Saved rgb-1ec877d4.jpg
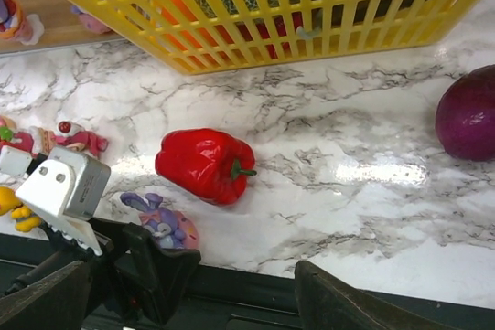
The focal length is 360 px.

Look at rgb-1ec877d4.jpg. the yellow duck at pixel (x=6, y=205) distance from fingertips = 14 inches
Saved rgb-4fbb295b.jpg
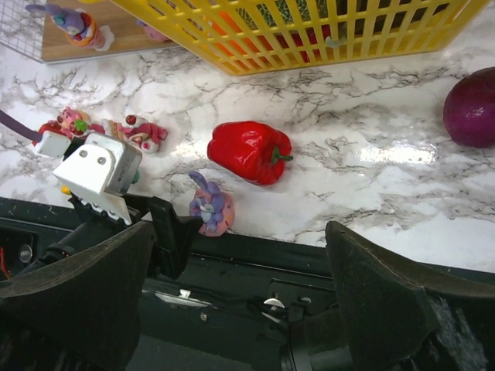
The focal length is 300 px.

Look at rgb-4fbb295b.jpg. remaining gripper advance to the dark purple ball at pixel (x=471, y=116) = 6 inches
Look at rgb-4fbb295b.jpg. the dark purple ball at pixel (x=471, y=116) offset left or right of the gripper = right: 8 inches
